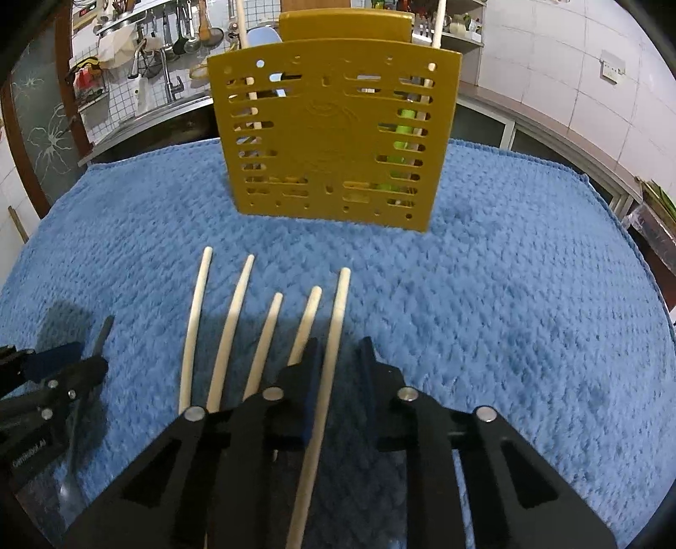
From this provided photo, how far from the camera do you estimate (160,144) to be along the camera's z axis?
740 millimetres

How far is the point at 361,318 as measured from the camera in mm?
138

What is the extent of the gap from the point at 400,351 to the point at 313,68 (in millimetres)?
161

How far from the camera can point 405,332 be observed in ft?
0.436

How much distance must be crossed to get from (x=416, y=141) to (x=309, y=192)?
8.1cm

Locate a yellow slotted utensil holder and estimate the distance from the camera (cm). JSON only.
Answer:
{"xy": [333, 135], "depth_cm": 14.1}

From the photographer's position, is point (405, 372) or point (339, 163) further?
point (339, 163)

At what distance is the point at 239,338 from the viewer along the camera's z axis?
12.9 cm

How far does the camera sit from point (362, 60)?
0.337 feet

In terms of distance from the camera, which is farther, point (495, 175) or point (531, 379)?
point (495, 175)

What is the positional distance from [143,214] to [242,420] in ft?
0.825

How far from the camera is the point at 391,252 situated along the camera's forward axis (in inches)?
6.69

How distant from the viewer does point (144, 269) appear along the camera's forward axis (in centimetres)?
16.1

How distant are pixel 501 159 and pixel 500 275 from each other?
252mm

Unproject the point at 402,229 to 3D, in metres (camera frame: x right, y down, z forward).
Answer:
(0.047, -0.036, 0.187)

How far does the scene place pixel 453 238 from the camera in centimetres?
18.1

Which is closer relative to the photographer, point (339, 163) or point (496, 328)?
point (496, 328)

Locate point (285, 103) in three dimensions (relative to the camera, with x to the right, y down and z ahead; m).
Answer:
(-0.032, -0.104, 0.128)
